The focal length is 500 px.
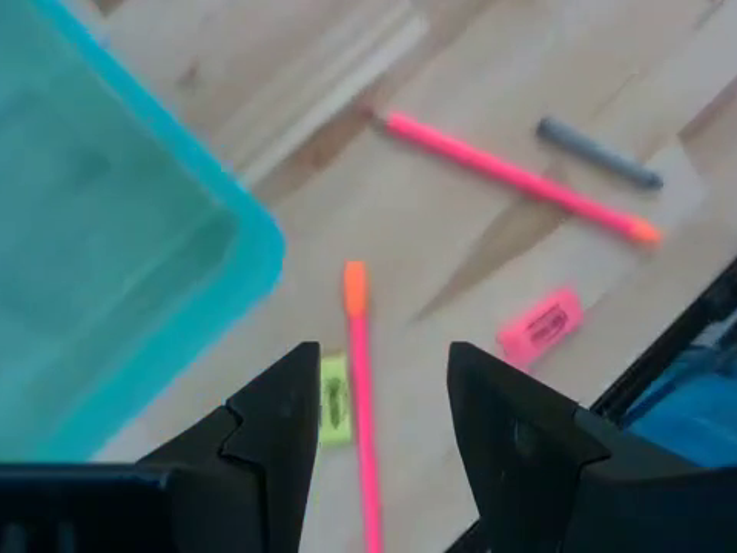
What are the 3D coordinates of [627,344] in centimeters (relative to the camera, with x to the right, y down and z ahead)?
(15.6, 4.1, 30.6)

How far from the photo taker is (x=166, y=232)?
0.215 metres

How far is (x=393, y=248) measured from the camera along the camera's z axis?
0.251m

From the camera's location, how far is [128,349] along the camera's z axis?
217 millimetres

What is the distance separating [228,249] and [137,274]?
0.041 m

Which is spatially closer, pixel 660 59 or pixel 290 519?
pixel 290 519

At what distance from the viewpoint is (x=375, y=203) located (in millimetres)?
244

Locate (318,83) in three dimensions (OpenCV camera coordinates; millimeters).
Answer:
(-23, -88, 226)

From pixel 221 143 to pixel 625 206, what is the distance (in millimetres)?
224

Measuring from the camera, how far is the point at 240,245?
22.6 centimetres

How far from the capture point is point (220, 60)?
0.696 ft

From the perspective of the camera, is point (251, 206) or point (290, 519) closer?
point (290, 519)

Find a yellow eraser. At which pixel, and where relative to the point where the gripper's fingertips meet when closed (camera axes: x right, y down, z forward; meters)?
(335, 401), offset (-0.022, 0.043, 0.141)

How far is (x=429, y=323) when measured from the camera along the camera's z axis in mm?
263

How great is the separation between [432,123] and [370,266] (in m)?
0.076

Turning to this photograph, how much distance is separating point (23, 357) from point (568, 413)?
0.722ft

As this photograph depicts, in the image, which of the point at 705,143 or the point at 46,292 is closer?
the point at 46,292

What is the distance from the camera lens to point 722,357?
0.297 metres
